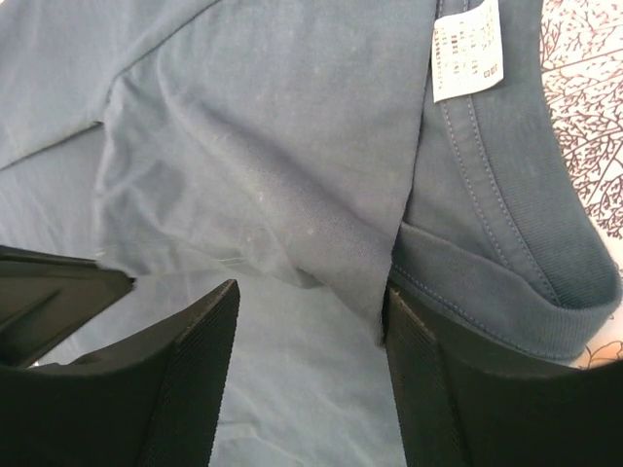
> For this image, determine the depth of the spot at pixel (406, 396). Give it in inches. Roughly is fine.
4 in.
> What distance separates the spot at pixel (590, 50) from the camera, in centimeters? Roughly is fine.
11 cm.
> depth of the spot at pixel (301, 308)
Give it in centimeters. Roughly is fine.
21 cm.
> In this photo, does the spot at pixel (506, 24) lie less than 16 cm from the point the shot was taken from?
Yes.
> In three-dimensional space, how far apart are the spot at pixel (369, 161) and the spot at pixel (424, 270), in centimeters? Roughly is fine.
5 cm.
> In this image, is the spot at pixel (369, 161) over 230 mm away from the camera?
No.
